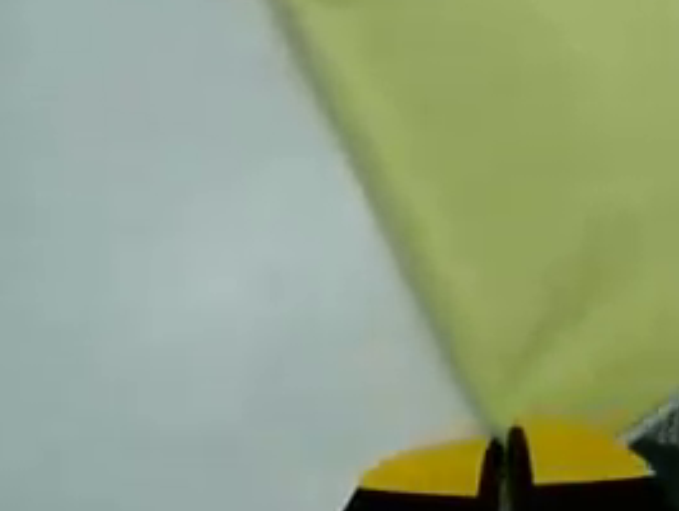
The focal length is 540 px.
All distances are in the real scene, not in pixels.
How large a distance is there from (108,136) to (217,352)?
71 mm

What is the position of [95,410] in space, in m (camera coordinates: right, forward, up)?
(-0.069, 0.134, -0.043)

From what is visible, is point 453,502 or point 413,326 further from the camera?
point 413,326

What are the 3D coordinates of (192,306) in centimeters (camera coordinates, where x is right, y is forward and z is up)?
(-3.9, 13.8, -1.4)

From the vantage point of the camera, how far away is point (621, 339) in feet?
0.396

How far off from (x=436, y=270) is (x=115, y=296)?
87 mm

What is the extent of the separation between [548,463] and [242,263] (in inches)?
3.43

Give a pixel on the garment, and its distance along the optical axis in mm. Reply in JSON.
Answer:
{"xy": [614, 85], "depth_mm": 144}

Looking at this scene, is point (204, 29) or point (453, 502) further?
point (204, 29)

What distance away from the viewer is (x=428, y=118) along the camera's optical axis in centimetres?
14.5

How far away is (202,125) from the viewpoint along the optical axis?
149 mm

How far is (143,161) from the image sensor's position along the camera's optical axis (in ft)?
0.486

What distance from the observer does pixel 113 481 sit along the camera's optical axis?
0.423 feet

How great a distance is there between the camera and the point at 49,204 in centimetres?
14.7

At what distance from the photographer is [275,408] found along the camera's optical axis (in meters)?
0.131

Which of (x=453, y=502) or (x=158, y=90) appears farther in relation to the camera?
(x=158, y=90)

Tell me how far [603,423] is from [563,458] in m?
0.032

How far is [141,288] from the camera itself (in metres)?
0.140

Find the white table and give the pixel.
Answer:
(29, 136)
